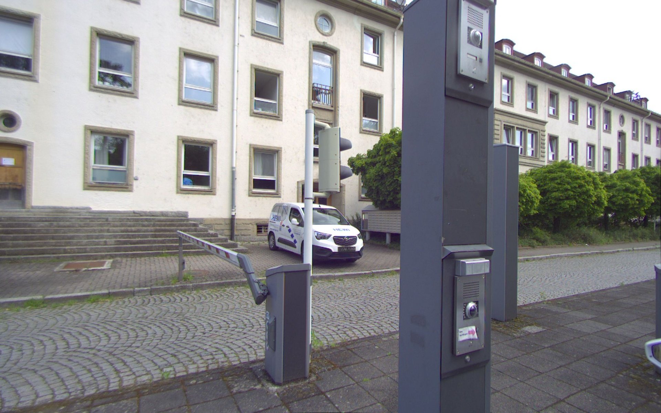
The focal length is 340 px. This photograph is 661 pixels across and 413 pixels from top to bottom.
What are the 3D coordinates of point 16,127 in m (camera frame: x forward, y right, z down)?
(11.34, -10.61, -2.62)

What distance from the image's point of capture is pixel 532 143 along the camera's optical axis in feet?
85.5

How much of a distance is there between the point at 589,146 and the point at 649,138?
12.9 m

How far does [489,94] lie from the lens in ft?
4.31

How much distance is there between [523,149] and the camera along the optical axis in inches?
994

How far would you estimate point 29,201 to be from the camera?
11.5 metres

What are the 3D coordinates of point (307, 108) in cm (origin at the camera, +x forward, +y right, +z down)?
(299, -23, -85)

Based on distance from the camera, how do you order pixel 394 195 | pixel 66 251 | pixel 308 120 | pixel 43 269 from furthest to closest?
1. pixel 66 251
2. pixel 43 269
3. pixel 308 120
4. pixel 394 195

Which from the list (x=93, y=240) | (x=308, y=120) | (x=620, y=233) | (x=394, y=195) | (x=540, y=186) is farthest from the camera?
(x=620, y=233)

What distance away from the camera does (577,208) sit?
729 inches

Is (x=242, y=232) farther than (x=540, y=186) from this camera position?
No

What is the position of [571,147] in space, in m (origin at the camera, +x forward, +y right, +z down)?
(29.10, 20.45, -5.11)

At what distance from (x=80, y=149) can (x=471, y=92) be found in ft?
48.2

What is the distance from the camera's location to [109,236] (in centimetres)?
1017

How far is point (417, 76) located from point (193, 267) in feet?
28.2

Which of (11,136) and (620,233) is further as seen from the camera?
(620,233)

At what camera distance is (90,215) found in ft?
35.7

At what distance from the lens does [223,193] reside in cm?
1469

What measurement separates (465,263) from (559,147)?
73.2 ft

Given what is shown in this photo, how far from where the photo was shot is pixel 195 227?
38.9 ft

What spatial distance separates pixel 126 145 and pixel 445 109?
14.4 meters

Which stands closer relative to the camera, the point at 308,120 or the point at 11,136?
the point at 308,120

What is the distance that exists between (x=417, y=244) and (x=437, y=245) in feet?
2.66
